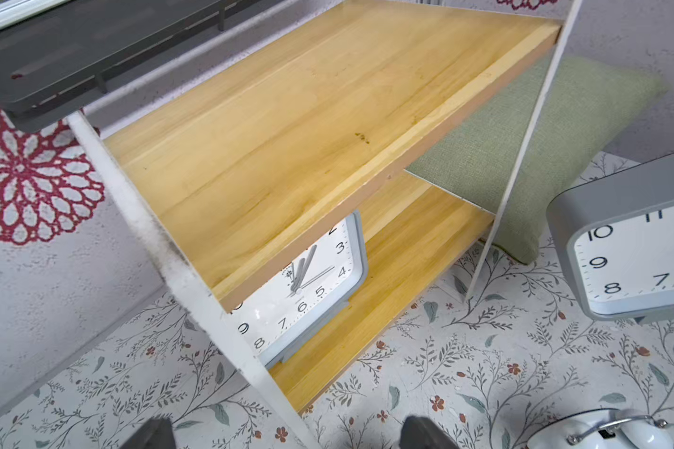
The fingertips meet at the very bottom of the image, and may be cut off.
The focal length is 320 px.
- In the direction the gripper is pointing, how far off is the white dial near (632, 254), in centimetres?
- Approx. 13 cm
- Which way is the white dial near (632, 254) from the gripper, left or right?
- Right
